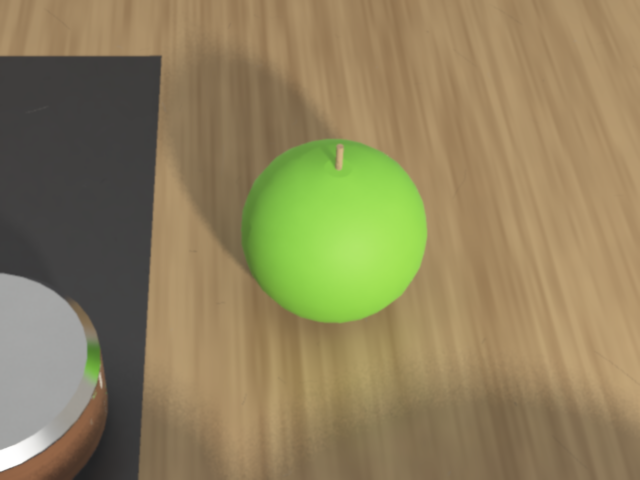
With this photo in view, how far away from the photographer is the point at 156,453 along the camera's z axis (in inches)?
15.60

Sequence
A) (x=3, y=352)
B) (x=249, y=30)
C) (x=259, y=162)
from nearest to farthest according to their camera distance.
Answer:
(x=3, y=352) < (x=259, y=162) < (x=249, y=30)

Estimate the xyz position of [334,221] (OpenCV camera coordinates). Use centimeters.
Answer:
(0.5, -0.6, 39.5)

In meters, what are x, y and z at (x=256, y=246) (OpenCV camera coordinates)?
(-0.023, 0.002, 0.410)

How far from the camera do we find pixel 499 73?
0.55 meters

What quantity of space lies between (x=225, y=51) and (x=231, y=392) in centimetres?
20.0

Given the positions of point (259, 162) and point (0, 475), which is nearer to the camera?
point (0, 475)

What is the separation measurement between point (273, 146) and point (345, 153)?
100 millimetres

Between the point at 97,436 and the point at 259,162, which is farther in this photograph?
the point at 259,162

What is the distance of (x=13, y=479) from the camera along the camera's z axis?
0.36 metres

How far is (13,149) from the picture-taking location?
1.633 feet

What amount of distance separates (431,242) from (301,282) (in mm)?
87

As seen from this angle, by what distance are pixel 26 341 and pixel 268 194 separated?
9.7 centimetres

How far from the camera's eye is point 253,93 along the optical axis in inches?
20.92

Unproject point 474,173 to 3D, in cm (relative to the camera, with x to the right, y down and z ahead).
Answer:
(6.7, -2.9, 50.1)

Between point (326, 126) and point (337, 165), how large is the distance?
0.384 feet

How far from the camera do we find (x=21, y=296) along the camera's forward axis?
0.40 m

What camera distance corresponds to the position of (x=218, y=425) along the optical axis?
40.5cm

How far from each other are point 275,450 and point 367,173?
0.10 metres

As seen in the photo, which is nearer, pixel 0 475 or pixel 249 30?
pixel 0 475

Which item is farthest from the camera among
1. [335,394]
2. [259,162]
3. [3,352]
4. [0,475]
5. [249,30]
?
[249,30]

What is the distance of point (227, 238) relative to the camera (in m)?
0.47

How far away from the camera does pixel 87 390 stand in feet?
1.23
